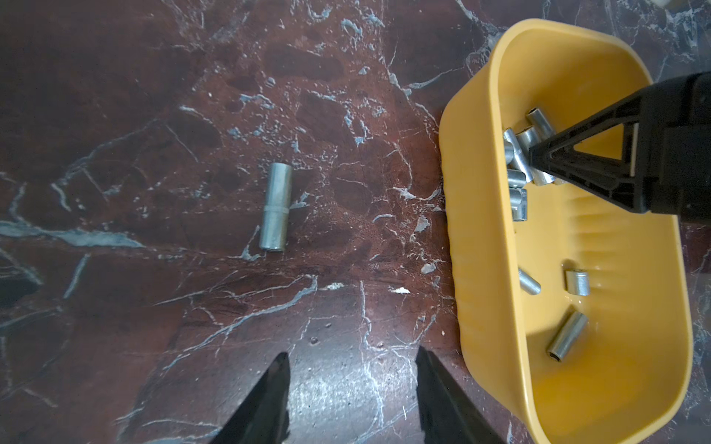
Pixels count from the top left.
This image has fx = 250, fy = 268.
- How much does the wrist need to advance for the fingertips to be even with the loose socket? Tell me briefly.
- 2.8 inches or so.
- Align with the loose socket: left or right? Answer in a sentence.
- It's left for the loose socket.
